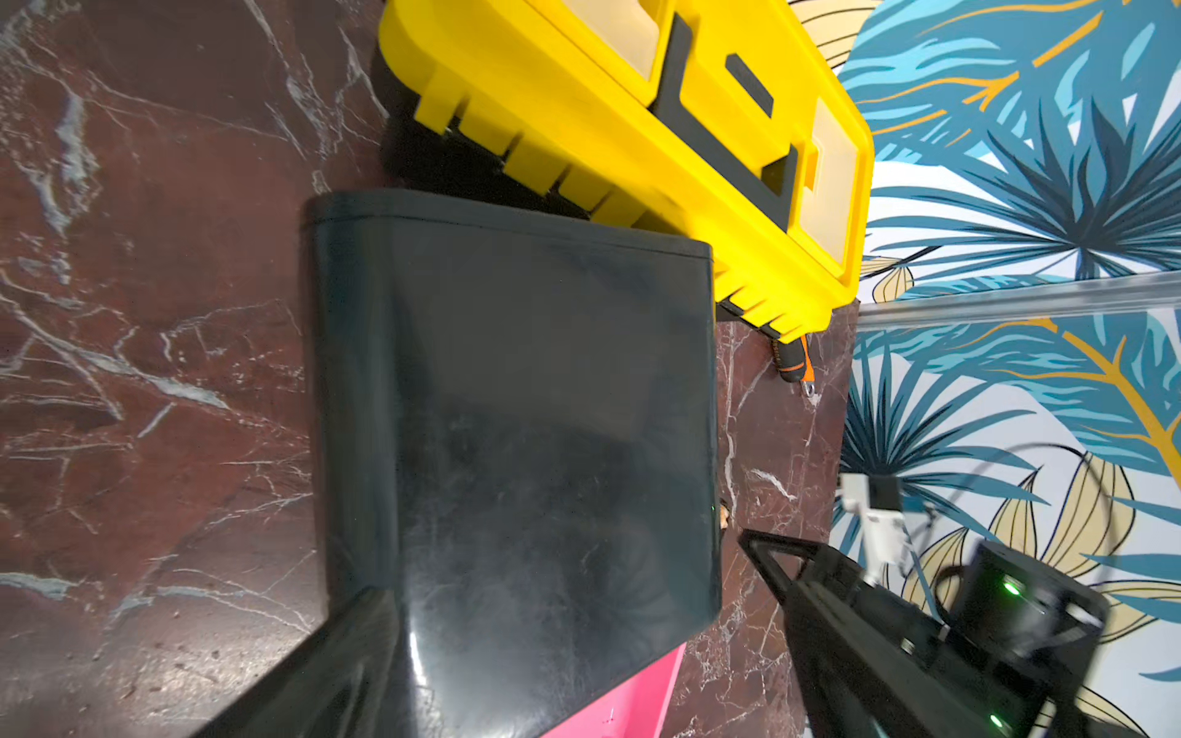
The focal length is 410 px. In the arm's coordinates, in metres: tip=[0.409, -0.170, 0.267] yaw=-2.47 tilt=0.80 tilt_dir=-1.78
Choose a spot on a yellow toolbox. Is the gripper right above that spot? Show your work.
Yellow toolbox: pixel (678, 111)
Spot straight below the gripper: (475, 521)
Offset right in the picture ≈ 0.110 m
Offset up in the picture ≈ 0.176 m
Picture right, in the arm's axes = (cos(yaw), sin(yaw)) = (cos(-2.47), sin(-2.47)) = (-0.783, -0.622)
Picture up, in the arm's axes = (-sin(yaw), cos(yaw)) = (0.622, -0.783)
Move = offset right * picture right + offset up * picture up = 0.110 * (-0.783, -0.622) + 0.176 * (0.622, -0.783) = (0.023, -0.206) m
Goal = tip + move = (0.409, -0.170) + (0.023, -0.206) = (0.432, -0.376) m
Length of the move = sqrt(0.023^2 + (-0.206)^2) = 0.207 m
Lined up (within 0.02 m)? 0.207 >= 0.02, so no
